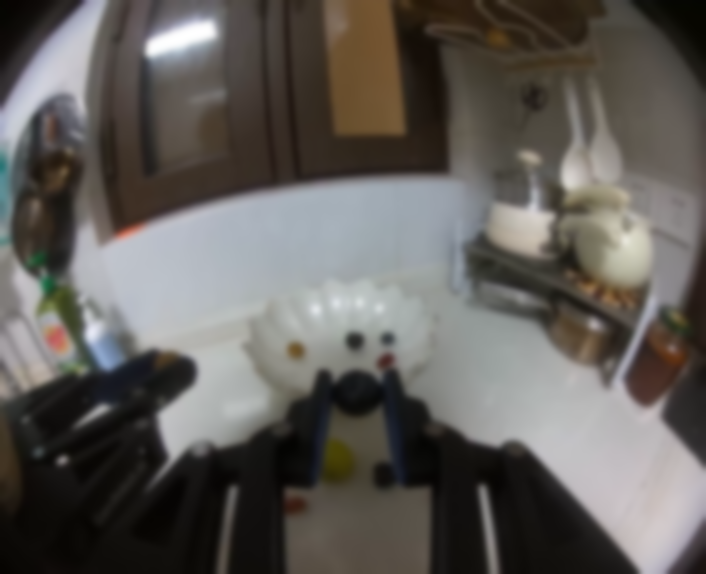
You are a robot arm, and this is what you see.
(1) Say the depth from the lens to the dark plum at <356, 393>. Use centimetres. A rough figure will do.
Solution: approx. 11cm
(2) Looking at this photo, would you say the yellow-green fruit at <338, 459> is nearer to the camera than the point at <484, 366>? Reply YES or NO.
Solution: YES
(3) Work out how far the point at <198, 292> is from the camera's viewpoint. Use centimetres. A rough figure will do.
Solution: approx. 45cm
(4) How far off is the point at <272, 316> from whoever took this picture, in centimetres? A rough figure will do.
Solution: approx. 45cm
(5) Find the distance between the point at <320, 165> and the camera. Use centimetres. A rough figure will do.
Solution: approx. 48cm
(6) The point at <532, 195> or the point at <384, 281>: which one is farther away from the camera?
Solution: the point at <384, 281>
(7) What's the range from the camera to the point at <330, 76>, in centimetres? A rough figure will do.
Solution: approx. 41cm
